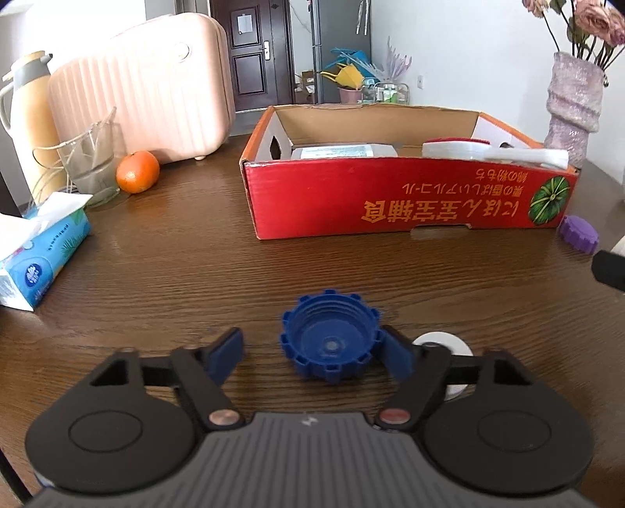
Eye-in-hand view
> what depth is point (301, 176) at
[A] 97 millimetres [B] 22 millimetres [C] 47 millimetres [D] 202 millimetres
D
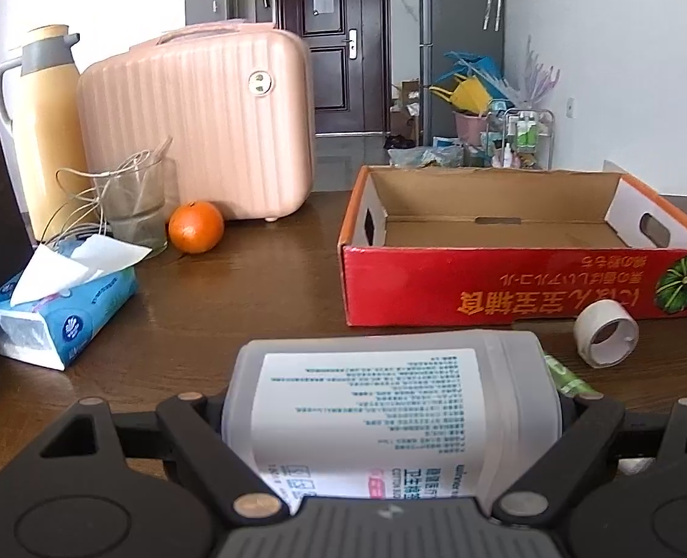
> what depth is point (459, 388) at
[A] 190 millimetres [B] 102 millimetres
B
